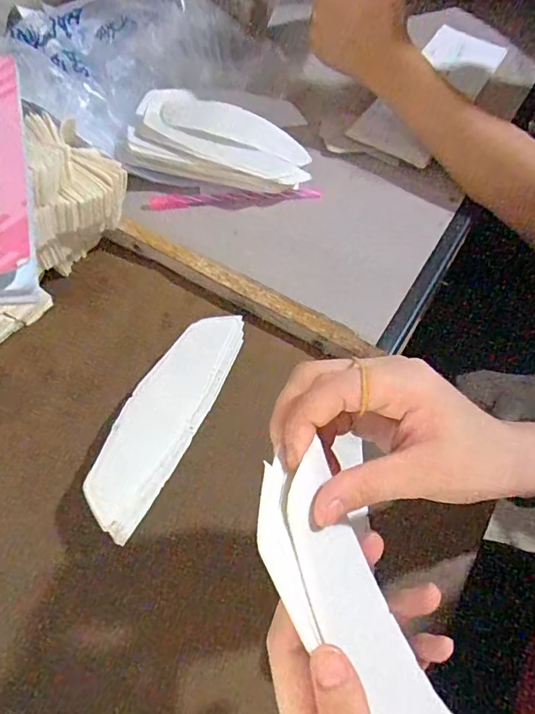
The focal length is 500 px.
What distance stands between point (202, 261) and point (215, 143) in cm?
13.2

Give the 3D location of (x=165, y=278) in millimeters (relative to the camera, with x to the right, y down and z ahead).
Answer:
(-98, -75, 482)

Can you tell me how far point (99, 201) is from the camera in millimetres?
424

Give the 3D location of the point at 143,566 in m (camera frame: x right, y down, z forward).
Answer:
(-0.088, 0.148, 0.353)

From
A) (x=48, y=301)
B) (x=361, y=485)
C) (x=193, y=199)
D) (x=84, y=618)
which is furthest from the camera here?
(x=193, y=199)

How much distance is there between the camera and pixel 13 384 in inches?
17.07

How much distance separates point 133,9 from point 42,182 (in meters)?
0.300

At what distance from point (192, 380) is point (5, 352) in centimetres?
17.8

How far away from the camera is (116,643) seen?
0.330 m

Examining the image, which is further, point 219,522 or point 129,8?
point 129,8

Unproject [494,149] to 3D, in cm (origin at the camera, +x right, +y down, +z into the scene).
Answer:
(22.4, -20.4, 49.1)

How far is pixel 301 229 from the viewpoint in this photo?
1.704ft

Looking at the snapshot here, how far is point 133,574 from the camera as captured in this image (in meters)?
0.350

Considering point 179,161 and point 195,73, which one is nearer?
point 179,161

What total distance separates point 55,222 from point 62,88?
197 millimetres

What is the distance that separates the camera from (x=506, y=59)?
64.3 cm

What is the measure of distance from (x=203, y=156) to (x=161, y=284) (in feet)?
0.451

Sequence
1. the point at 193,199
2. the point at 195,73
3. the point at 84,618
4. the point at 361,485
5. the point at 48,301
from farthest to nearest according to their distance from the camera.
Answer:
the point at 195,73 > the point at 193,199 > the point at 48,301 > the point at 84,618 > the point at 361,485

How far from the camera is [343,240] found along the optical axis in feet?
1.716

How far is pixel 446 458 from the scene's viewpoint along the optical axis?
23.0 centimetres

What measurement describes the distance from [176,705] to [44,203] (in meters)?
0.370

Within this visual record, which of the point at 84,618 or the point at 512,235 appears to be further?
the point at 512,235

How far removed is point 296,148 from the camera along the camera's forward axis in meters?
0.539
